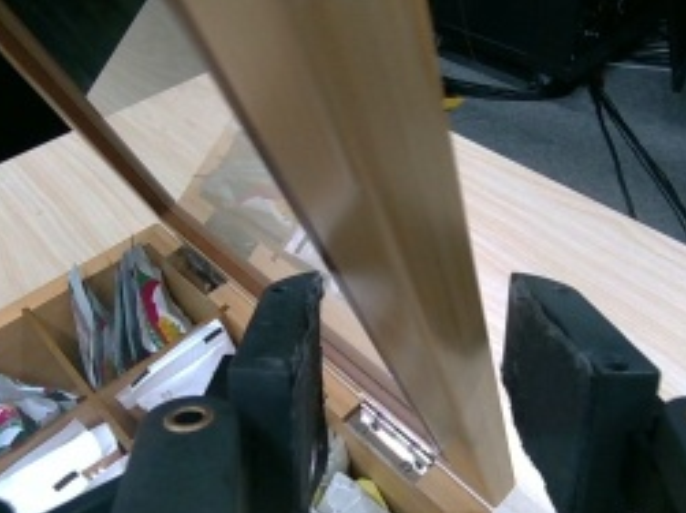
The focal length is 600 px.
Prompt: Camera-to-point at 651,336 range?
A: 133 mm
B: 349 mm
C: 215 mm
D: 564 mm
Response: B

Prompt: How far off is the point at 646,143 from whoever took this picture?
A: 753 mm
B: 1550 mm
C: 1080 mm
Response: B

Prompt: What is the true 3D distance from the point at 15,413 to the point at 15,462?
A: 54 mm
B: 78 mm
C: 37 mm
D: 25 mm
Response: D

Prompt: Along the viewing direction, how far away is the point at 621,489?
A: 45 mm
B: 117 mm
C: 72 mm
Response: C

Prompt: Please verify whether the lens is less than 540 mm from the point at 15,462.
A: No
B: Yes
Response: B

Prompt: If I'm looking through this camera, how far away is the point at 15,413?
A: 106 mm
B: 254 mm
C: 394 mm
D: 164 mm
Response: B

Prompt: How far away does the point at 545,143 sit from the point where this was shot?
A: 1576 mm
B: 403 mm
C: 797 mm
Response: A

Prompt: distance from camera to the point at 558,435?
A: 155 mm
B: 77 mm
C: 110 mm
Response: B

